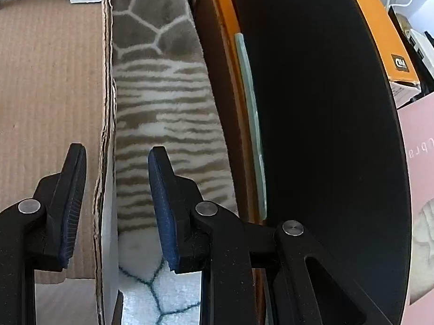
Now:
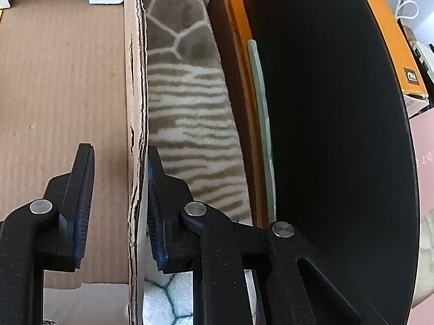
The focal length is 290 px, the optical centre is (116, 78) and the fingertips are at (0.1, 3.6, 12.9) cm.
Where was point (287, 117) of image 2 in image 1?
[276, 110]
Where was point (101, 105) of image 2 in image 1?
[81, 103]
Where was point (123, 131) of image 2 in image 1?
[100, 128]
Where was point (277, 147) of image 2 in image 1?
[266, 140]
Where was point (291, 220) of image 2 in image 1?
[294, 216]
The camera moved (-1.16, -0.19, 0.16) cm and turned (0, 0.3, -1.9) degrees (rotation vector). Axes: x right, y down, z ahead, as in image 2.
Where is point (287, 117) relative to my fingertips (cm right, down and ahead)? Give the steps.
In image 1: (276, 110)
Lens distortion: too large to triangulate
Depth by eye ≈ 16.6 cm
Right of the camera ≈ 11.3 cm
Down from the camera ≈ 2.6 cm
Offset = (right, down, depth) − fingertips = (11.3, 2.6, 16.6) − (0.1, 3.6, 12.9) = (11.2, -1.0, 3.7) cm
Between the fingers? no
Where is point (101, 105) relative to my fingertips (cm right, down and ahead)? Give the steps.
In image 1: (81, 103)
Lens distortion: small
Without the rotation = (81, 103) rotated by (0, -0.3, 1.9) degrees = (79, 102)
Disparity in x = 79 − 101 = -22 px
Pixels from centre = 79 − 116 = -37 px
Depth = (focal length × move right − pixels from centre × move ahead) ÷ disparity = (290 × (-1.16) − (-37) × 0.16) ÷ (-22) = (-336.4 − (-5.92)) ÷ (-22) = -330.48 ÷ (-22) = 15.0 cm
Right of the camera = (x − centre x) × depth ÷ focal length = (101 − 116) × 15.0 ÷ 290 = -0.8 cm
Down from the camera = (y − centre y) × depth ÷ focal length = (105 − 78) × 15.0 ÷ 290 = 1.4 cm
Offset = (right, down, depth) − fingertips = (-0.8, 1.4, 15.0) − (0.1, 3.6, 12.9) = (-0.9, -2.2, 2.1) cm
Between the fingers? no
